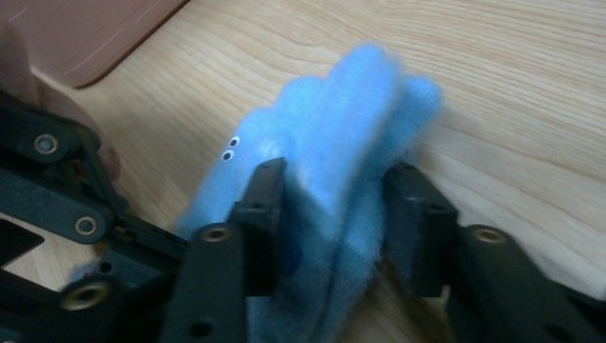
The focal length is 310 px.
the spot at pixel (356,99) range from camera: 8.6 centimeters.
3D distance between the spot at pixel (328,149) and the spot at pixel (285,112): 2.7 centimeters.
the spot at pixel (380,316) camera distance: 9.6 centimeters.
